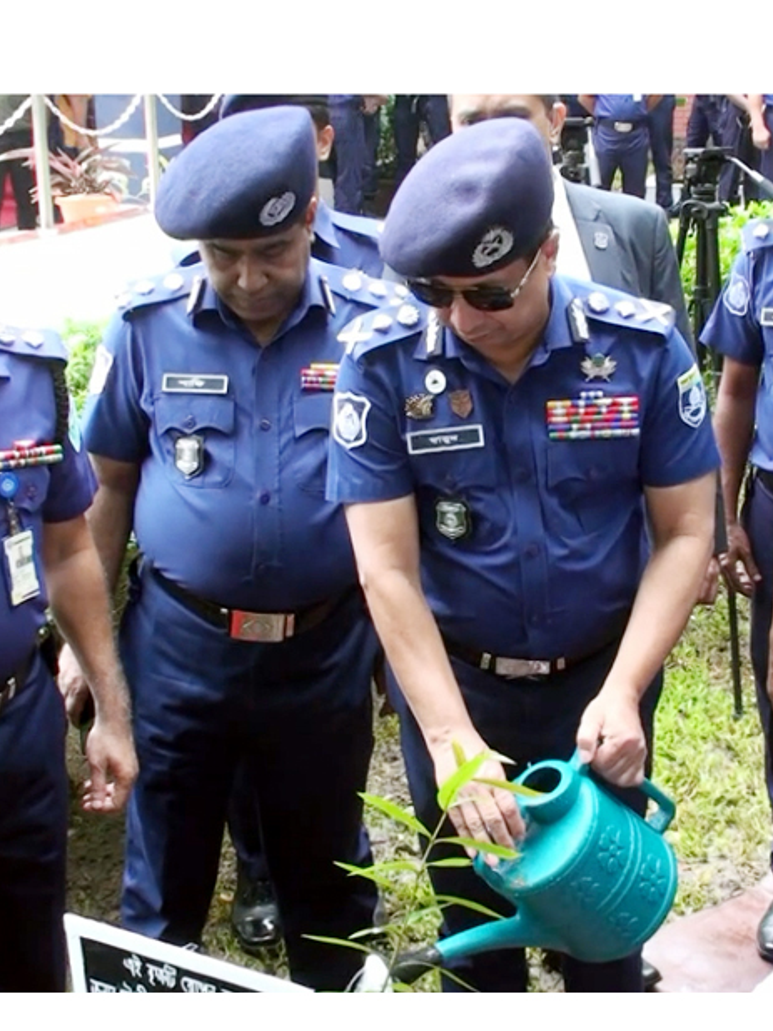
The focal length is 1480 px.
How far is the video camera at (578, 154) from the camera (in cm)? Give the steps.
Endpoints: (576, 116), (579, 183)
True size ~ 23.0 cm
Apparent size = sqrt((579 - 576)**2 + (183 - 116)**2) = 67 px
Depth = focal length * true size / apparent size = 1480 * 23.0 / 67 = 508.1 cm
